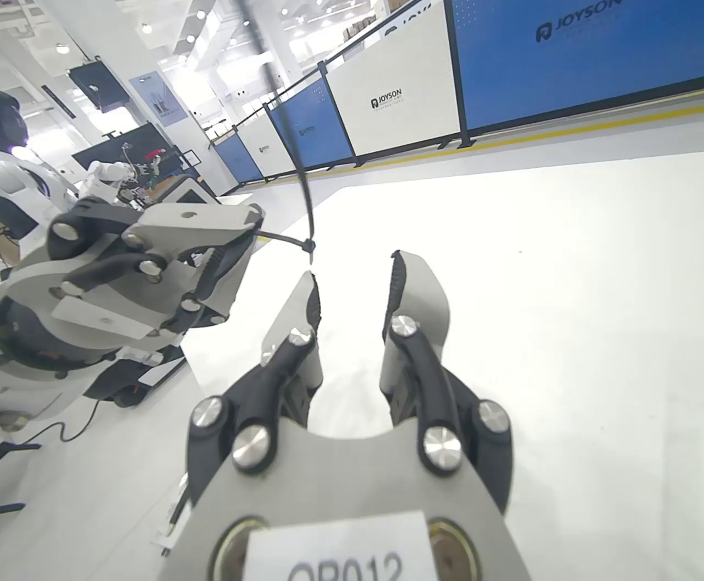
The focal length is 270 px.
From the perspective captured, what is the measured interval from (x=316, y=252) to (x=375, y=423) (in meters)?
0.356

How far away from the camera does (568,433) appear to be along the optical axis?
0.168 meters

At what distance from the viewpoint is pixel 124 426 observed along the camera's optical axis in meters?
1.401

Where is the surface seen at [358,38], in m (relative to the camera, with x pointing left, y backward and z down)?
(-0.018, -2.258, -2.170)

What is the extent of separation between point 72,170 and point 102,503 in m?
4.921

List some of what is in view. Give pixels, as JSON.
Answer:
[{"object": "zip tie", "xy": [309, 242]}]

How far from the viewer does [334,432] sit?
0.743 feet

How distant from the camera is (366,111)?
268.8 cm

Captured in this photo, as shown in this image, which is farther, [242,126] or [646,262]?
[242,126]

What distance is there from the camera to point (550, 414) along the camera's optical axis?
179mm

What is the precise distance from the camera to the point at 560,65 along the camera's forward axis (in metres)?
1.634

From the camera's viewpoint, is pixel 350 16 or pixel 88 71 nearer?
pixel 88 71

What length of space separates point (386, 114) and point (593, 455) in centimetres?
301.0

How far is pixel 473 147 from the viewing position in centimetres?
213.0

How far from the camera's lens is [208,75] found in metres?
4.880

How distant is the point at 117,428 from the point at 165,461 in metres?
0.574

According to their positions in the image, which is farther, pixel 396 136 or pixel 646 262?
pixel 396 136

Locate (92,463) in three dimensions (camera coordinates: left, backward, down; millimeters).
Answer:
(1430, -1296, 1013)
